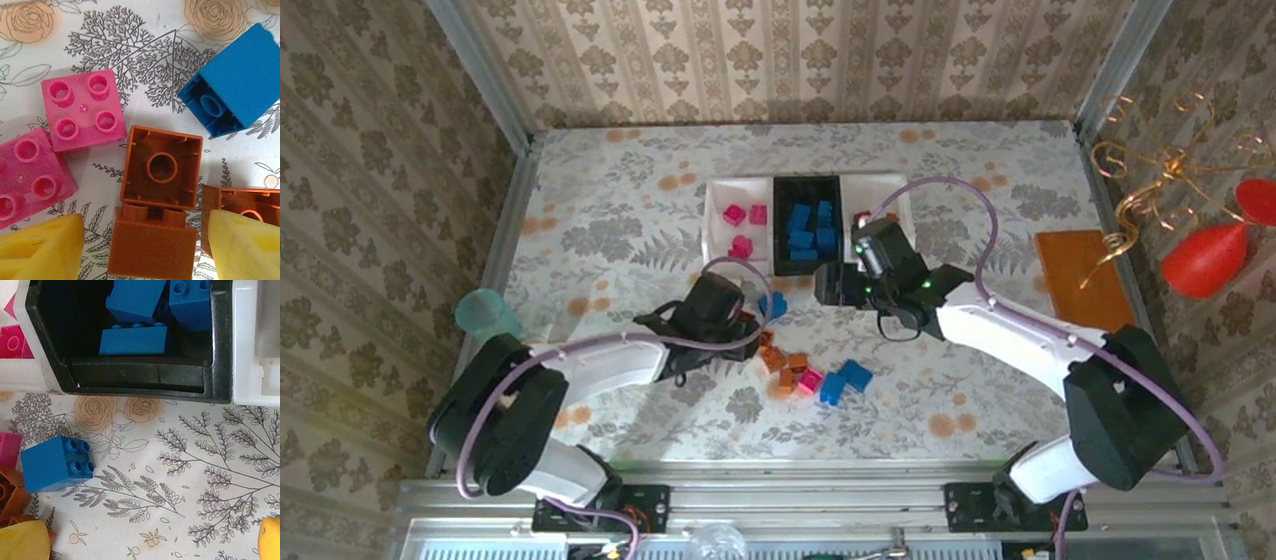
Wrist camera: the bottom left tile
In the photo, the trays located at (133, 380) is found to the left of the gripper.
The trays located at (133, 380) is at a depth of 7.3 inches.
